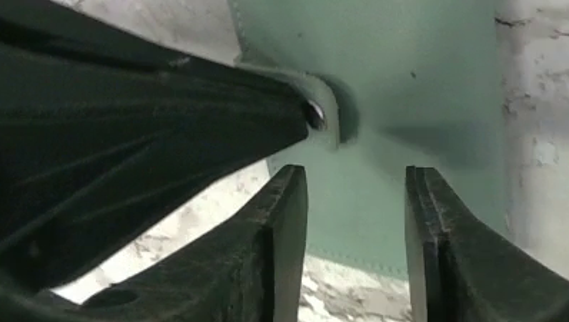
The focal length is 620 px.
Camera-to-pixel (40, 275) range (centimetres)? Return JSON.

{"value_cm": 16.0}

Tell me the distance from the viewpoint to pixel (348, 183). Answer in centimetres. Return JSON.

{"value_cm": 18.0}

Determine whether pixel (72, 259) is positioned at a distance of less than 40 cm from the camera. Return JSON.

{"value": true}

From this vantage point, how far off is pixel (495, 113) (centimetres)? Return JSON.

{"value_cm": 15.0}

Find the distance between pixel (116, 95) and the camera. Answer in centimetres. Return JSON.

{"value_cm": 13.7}

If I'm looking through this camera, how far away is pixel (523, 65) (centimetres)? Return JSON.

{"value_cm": 14.8}

